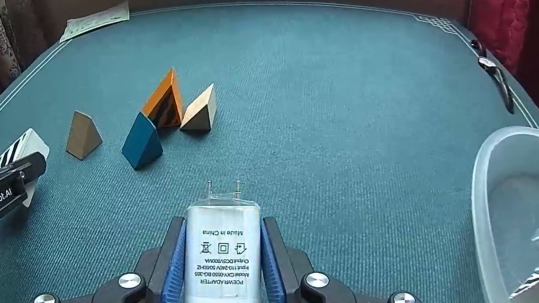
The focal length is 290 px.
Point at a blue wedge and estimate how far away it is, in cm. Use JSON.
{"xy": [142, 142], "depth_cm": 21.8}
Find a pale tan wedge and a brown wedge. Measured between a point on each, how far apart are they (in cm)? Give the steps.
Pale tan wedge: at (200, 111), depth: about 23.0 cm
Brown wedge: at (82, 136), depth: about 23.5 cm
Offset across the image: about 10.7 cm
Depth offset = 23.5 - 23.0 = 0.5 cm
Distance = sqrt(offset across the image^2 + depth offset^2) = sqrt(10.7^2 + 0.5^2) = 10.7 cm
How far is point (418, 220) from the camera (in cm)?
15.9
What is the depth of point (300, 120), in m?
0.239
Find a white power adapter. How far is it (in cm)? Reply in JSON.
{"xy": [223, 256], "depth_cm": 10.3}
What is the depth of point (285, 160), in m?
0.211
